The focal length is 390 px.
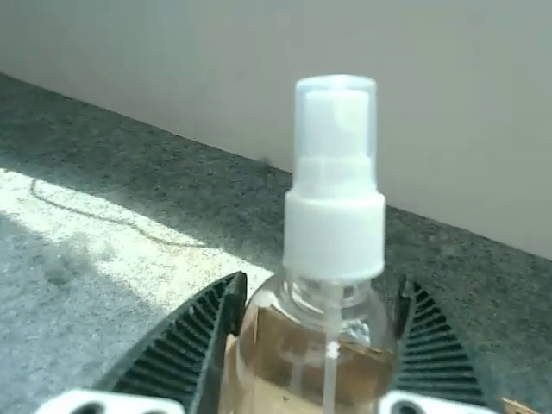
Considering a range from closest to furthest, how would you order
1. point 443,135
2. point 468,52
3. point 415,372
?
point 415,372
point 468,52
point 443,135

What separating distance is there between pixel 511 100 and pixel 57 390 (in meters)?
0.279

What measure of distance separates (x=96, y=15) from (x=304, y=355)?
1.215 ft

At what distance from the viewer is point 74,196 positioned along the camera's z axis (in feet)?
0.907

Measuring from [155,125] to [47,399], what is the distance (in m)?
0.268

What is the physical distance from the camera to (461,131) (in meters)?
0.253

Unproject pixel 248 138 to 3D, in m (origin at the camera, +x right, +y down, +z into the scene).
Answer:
(-0.032, -0.059, 0.333)

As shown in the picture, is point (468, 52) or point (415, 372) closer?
point (415, 372)

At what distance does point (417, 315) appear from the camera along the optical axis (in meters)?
0.098

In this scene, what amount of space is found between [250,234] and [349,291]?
0.169 metres

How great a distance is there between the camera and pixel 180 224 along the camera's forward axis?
262mm

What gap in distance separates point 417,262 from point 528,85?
0.122m

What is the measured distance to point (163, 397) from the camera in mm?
75

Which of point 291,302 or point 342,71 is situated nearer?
point 291,302

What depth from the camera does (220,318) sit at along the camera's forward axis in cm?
9.8

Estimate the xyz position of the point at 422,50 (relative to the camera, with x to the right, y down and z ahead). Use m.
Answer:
(0.084, -0.096, 0.240)

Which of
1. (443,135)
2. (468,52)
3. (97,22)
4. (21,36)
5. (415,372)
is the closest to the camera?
(415,372)

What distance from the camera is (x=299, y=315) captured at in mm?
96

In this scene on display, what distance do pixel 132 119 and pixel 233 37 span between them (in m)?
0.148

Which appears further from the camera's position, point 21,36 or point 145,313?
point 21,36

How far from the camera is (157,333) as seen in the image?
88mm

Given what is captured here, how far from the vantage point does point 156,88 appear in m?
0.355

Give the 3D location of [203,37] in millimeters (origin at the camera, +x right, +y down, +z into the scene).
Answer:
(-64, -133, 307)
